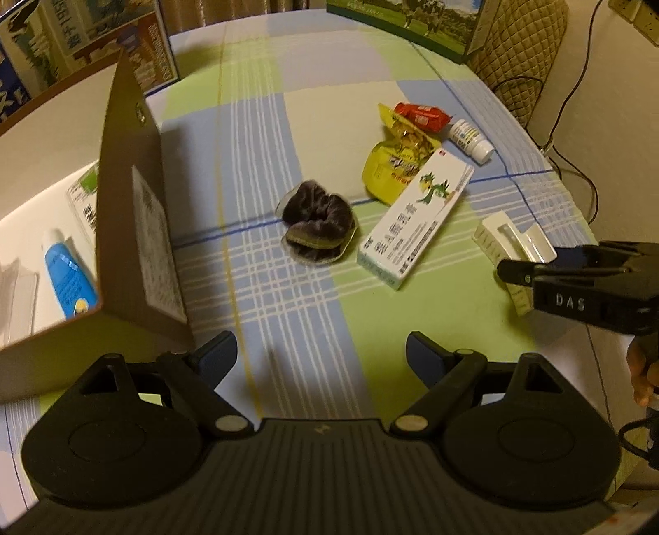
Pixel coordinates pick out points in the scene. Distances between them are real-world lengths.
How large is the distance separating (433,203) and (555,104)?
78.5cm

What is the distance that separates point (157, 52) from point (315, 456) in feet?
1.385

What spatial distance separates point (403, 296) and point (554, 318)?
151 millimetres

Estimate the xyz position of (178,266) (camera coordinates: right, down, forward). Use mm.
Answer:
(-117, 5, 227)

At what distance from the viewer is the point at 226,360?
0.123 metres

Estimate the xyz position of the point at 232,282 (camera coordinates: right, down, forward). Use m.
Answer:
(-0.068, 0.017, 0.224)

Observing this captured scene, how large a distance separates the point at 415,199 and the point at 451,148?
118 mm

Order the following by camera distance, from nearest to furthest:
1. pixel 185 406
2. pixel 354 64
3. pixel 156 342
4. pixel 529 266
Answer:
pixel 185 406 → pixel 156 342 → pixel 529 266 → pixel 354 64

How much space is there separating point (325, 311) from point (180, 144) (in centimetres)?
22.8

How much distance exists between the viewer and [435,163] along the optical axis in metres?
0.235

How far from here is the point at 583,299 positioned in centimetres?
11.9

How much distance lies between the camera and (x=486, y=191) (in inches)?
10.64

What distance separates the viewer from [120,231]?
0.130m

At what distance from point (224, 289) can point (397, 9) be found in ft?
1.575

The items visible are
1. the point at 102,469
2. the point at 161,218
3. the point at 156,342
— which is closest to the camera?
the point at 102,469

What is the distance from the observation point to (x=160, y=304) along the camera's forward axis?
158 millimetres

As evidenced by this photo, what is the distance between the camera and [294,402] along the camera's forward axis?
190 millimetres

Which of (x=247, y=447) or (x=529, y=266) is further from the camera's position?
(x=529, y=266)

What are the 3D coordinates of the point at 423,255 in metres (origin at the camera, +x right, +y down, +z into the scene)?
(0.080, -0.003, 0.239)

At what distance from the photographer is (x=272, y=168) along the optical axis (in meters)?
0.269

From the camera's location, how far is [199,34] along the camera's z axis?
0.397 m

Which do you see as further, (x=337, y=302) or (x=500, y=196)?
(x=500, y=196)

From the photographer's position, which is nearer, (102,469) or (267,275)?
(102,469)
